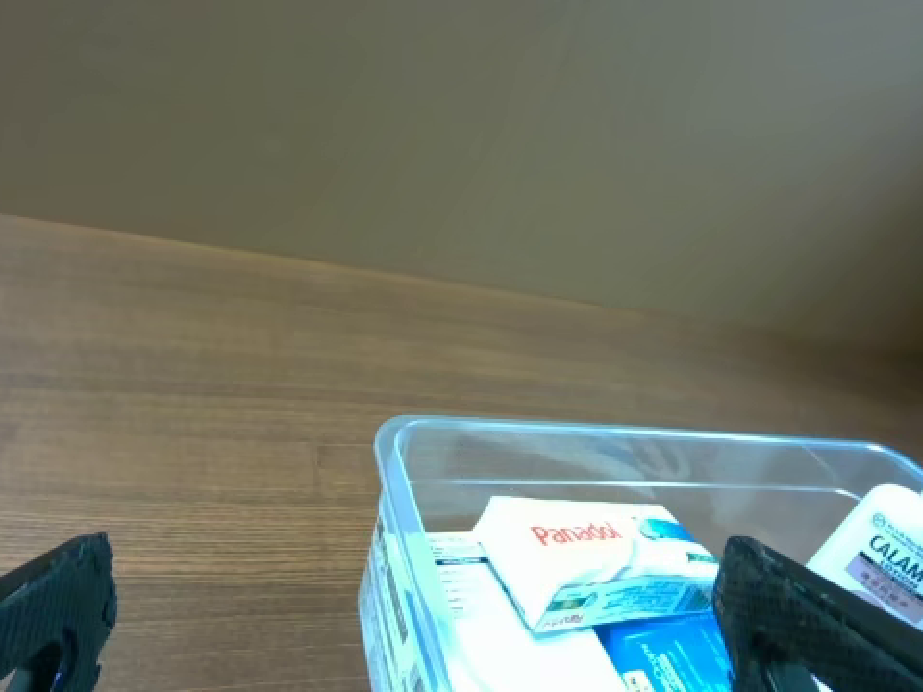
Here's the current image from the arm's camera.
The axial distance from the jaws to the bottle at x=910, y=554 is 14.7 cm.
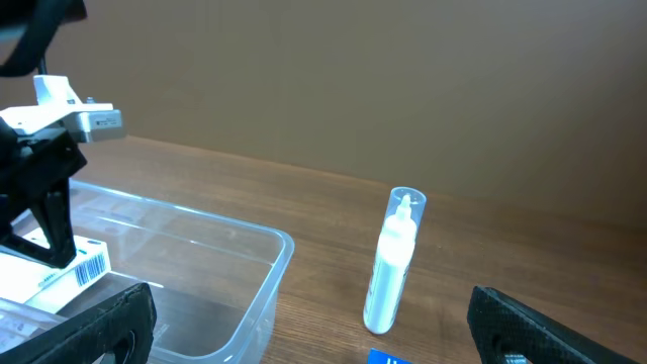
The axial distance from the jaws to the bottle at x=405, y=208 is 16.3 cm.
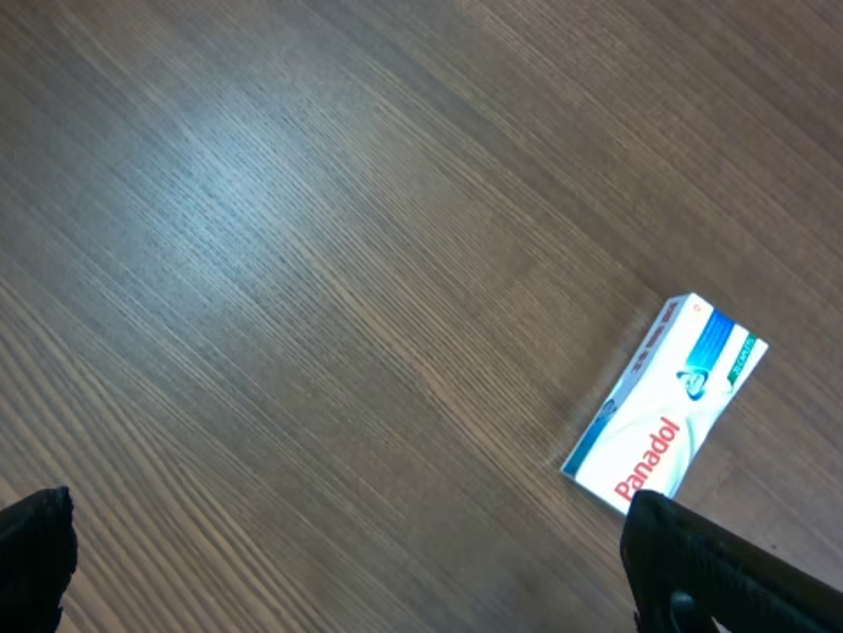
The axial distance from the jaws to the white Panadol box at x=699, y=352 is 19.1 cm.
